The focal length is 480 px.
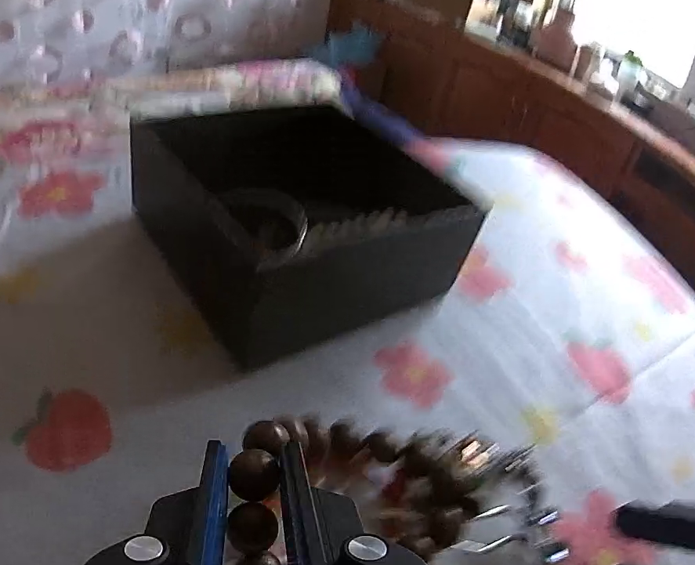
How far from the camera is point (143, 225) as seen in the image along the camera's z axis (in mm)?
234

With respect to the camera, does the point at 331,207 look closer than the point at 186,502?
No

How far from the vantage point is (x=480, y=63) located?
149.9 centimetres

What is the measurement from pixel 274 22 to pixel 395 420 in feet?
6.94

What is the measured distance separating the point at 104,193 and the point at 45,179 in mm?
46

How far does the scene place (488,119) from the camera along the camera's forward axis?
153.5 centimetres

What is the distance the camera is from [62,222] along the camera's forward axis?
0.746 feet

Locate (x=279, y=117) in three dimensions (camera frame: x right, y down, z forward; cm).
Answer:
(-3.6, -9.4, 26.1)

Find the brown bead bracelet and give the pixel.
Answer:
[253,476]

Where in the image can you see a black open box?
(302,226)

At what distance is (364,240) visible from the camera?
0.568 ft

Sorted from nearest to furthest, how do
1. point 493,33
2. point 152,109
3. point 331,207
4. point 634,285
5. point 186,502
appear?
point 186,502 < point 331,207 < point 634,285 < point 152,109 < point 493,33

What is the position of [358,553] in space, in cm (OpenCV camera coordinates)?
(0.3, 4.5, 7.2)

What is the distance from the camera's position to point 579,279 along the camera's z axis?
31.3 cm

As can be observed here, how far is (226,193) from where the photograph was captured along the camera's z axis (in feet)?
0.85

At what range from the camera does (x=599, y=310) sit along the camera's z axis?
291 millimetres

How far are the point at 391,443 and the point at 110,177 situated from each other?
0.23m

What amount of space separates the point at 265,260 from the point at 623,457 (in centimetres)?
19.5

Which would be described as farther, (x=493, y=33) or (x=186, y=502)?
(x=493, y=33)
